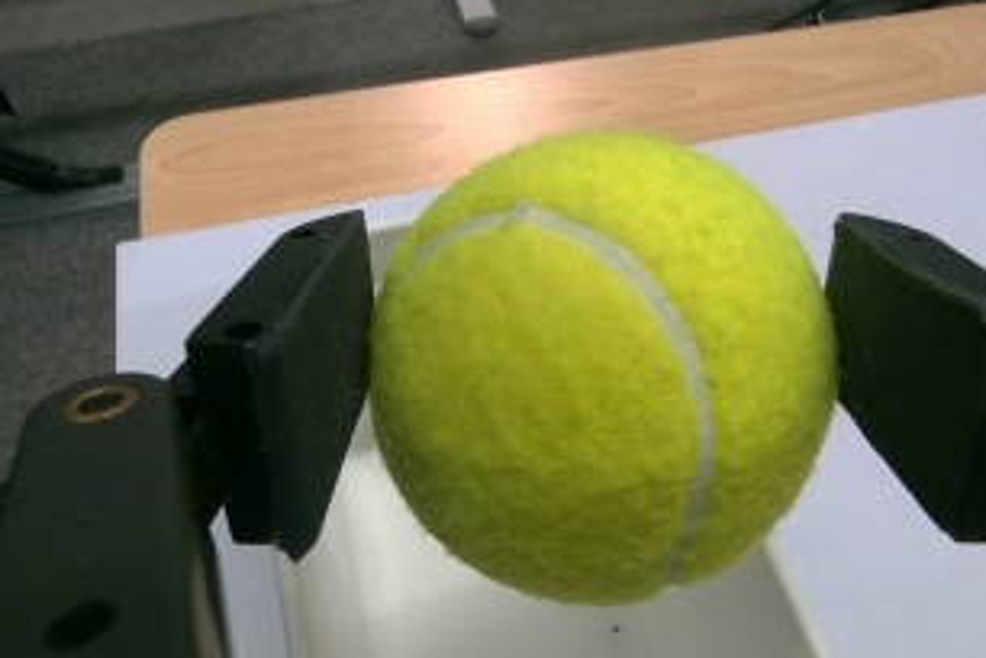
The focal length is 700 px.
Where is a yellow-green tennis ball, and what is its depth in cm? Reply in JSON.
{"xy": [604, 330], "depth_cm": 8.2}
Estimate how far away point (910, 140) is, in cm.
35.7
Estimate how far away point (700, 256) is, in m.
0.09
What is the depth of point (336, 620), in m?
0.21
